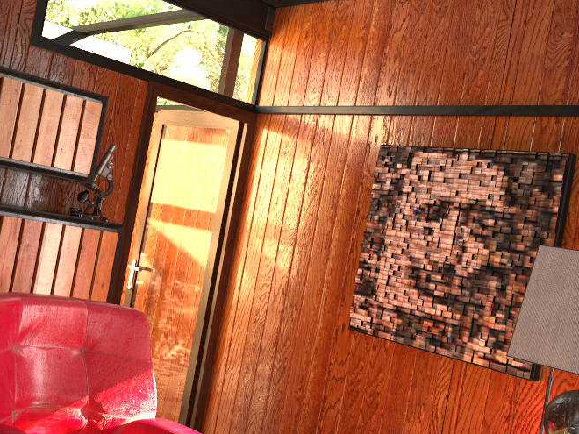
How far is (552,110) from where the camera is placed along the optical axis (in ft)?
10.3

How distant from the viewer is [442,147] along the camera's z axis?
11.2 ft

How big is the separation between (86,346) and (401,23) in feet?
7.15

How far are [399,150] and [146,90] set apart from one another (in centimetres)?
128

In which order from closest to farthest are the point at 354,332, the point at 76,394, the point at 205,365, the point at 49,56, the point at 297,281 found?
the point at 76,394, the point at 49,56, the point at 354,332, the point at 297,281, the point at 205,365

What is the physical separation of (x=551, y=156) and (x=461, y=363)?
35.7 inches

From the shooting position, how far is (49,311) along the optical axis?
2413 millimetres

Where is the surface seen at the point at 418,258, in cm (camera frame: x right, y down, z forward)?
(55, 18, 342)

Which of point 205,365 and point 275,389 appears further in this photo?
point 205,365

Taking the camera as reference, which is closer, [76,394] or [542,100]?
[76,394]

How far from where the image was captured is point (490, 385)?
316 centimetres

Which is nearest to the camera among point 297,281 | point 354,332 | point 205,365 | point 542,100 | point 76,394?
point 76,394

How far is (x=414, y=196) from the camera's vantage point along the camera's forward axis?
3.45 metres

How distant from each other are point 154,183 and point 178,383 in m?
1.20

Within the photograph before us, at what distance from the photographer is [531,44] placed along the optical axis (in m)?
3.25

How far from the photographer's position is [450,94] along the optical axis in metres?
3.49

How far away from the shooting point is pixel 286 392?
391cm

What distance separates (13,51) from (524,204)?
87.8 inches

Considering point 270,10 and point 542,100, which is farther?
point 270,10

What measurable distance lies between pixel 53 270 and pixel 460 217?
5.65 ft

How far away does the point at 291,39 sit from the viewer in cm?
425

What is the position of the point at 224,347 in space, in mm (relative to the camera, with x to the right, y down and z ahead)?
(-361, 720, 4277)

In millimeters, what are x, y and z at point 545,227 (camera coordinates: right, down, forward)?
(966, 40, 3027)
